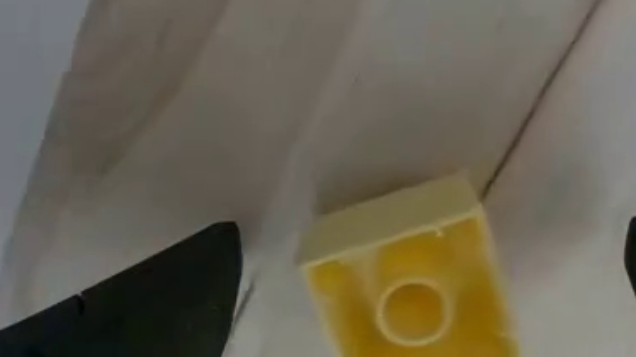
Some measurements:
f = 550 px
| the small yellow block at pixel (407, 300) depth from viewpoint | 4 in |
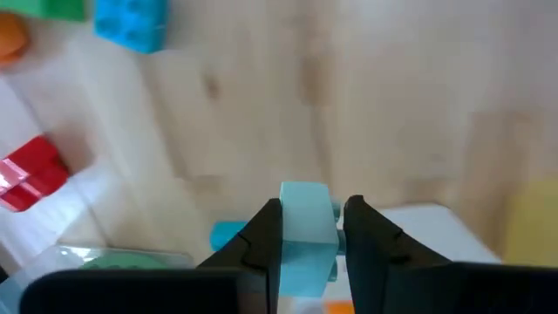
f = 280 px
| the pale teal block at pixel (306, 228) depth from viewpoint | 4 in |
